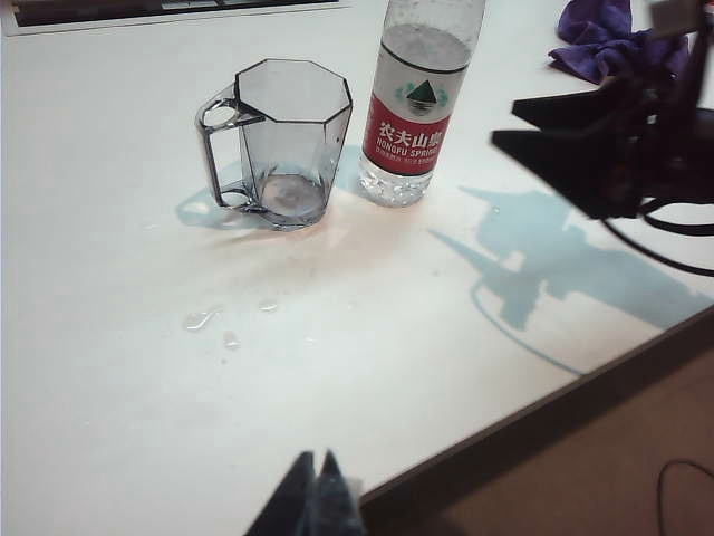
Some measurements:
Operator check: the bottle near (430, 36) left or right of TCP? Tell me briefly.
Should be right.
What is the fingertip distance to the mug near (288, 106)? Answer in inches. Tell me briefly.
13.1 inches in a straight line.
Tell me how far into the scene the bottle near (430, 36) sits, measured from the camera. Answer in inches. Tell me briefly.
I'd estimate 13.7 inches.
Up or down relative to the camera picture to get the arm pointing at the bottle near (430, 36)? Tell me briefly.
Up.
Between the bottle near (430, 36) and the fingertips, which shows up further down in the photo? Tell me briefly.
In the photo, the fingertips appear further down.
